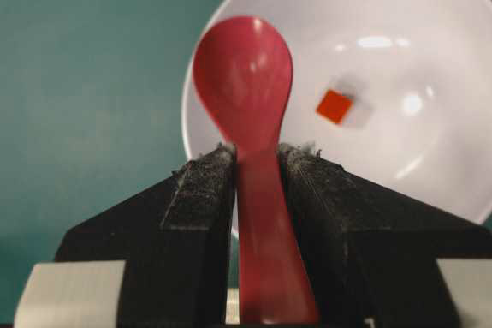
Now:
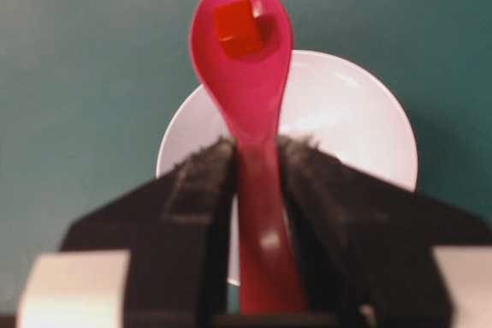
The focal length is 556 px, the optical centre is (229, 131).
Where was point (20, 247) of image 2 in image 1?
[57, 163]
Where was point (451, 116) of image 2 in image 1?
out of view
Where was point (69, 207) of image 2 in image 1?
[101, 117]
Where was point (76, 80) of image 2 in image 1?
out of view
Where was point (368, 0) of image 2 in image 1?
out of view
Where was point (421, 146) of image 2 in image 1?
out of view
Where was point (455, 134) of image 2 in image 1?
out of view
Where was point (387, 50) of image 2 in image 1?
out of view
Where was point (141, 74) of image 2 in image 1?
out of view
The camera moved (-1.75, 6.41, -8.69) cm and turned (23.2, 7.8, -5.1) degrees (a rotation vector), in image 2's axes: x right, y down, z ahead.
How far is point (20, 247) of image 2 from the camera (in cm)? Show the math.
Match in image 1: (57, 163)
Lens distortion: small
Corrected for the turn = (57, 163) rotated by (-23.2, -7.8, 5.1) degrees = (-70, 395)
Parallax in y = 395 - 247 = 148 px
Pixels from centre = 395 - 131 = 264 px
Depth = (focal length * move down - pixels from centre * move ahead) / parallax = (556 * 6.41 - 264 * (-8.69)) / 148 = (3563.96 - (-2294.16)) / 148 = 5858.12 / 148 = 39.6 cm
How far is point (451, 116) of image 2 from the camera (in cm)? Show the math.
Match in image 1: out of view, so can't triangulate
Depth ~ 37.0 cm
